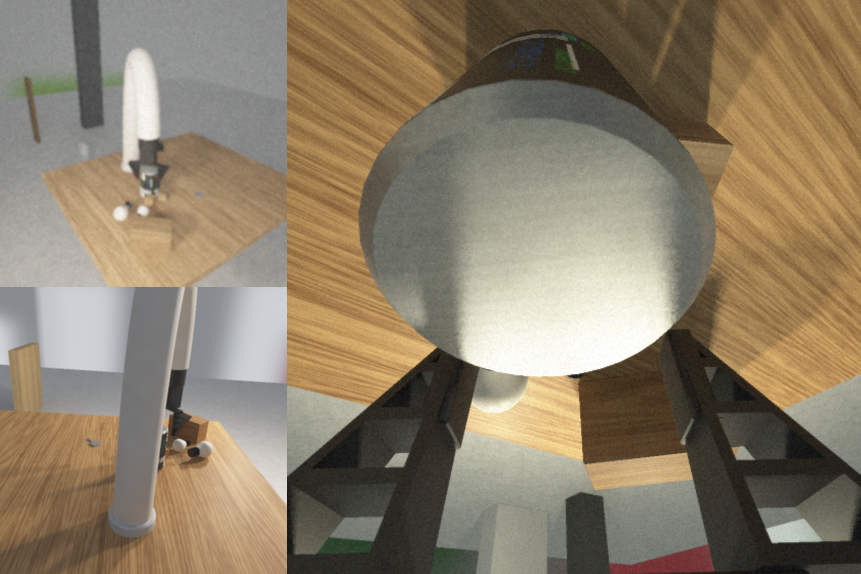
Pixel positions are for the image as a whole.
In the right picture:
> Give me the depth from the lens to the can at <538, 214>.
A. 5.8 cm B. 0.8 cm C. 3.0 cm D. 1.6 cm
A.
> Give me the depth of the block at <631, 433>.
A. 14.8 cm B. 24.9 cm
B.
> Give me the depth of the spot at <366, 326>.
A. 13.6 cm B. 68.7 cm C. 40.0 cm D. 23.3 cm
D.
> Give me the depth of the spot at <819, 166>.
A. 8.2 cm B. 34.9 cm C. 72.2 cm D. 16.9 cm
D.
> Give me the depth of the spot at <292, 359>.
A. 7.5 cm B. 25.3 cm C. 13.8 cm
B.
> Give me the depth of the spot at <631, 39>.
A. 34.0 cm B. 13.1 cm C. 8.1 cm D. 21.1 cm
B.
